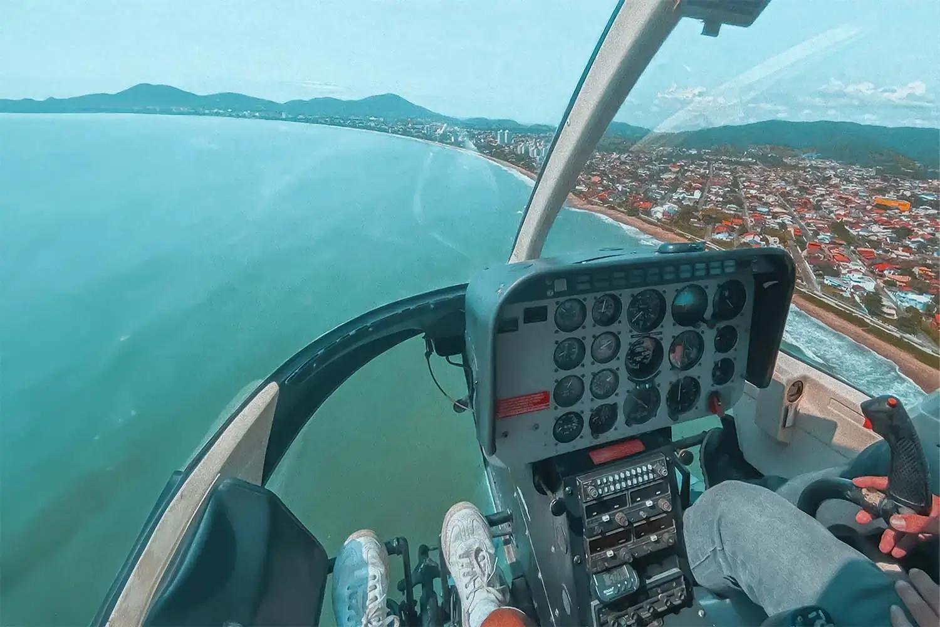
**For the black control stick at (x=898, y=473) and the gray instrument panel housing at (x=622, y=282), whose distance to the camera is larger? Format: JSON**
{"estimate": "gray instrument panel housing"}

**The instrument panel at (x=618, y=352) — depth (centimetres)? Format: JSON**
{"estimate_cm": 108.0}

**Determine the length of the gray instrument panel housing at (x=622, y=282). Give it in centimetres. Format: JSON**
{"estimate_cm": 61.0}

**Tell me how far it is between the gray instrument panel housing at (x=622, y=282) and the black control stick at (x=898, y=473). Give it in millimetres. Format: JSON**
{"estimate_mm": 474}

